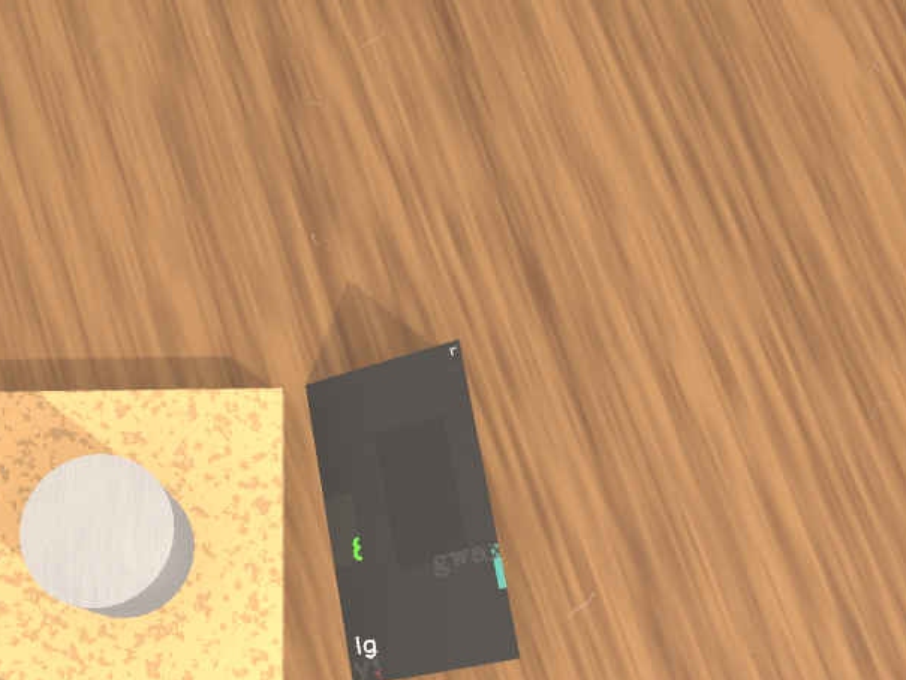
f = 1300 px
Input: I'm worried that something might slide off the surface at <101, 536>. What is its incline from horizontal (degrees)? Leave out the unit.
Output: 0
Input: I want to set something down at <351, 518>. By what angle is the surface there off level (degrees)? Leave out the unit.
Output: 29
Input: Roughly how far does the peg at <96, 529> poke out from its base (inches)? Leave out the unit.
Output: 2.0
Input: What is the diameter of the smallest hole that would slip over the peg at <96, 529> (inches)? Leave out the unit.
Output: 1.8
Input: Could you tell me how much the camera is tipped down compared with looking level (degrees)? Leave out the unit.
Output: 74
